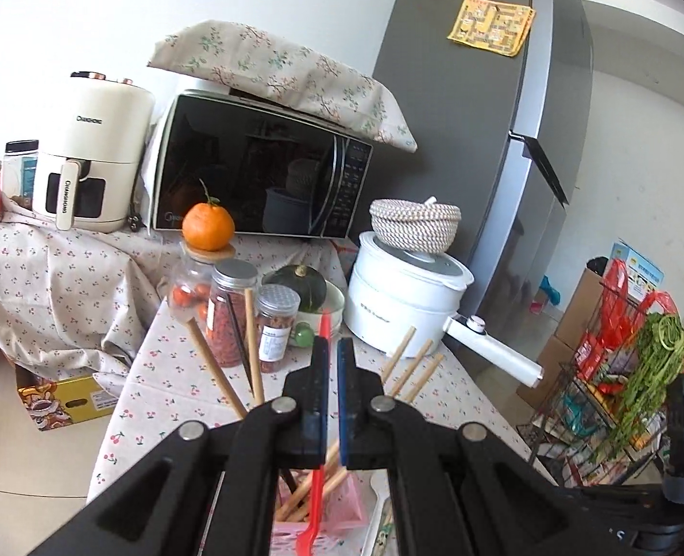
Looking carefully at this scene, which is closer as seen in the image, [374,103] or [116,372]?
[116,372]

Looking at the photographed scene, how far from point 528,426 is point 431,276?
0.452m

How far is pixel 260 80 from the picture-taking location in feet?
1.325

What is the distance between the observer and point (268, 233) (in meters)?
0.595

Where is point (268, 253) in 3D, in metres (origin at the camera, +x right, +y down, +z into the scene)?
(-0.166, -0.054, 0.652)

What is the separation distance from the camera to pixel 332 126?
1.829ft

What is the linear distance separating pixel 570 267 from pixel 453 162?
2.318 metres

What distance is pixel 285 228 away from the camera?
24.28 inches

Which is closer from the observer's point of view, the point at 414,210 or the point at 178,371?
the point at 178,371

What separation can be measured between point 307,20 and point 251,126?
0.561 meters

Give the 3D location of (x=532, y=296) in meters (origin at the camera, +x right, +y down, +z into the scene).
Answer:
(0.889, 0.092, 1.173)

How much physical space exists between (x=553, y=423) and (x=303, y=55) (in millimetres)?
889

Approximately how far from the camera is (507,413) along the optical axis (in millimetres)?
901

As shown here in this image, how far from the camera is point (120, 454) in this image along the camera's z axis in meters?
0.199

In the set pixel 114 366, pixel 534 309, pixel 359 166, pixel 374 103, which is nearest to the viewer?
pixel 114 366

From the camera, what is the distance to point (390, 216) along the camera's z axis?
502 mm

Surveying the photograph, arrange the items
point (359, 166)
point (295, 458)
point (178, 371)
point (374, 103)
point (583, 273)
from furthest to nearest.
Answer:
point (583, 273), point (359, 166), point (374, 103), point (178, 371), point (295, 458)

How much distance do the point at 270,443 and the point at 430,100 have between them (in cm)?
87.2

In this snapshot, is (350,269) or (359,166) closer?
(359,166)

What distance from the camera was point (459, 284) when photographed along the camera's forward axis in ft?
1.526

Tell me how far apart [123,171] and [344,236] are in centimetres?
51.5

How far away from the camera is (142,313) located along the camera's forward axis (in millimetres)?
492

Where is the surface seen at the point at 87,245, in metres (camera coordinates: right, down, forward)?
(-0.446, -0.054, 0.377)
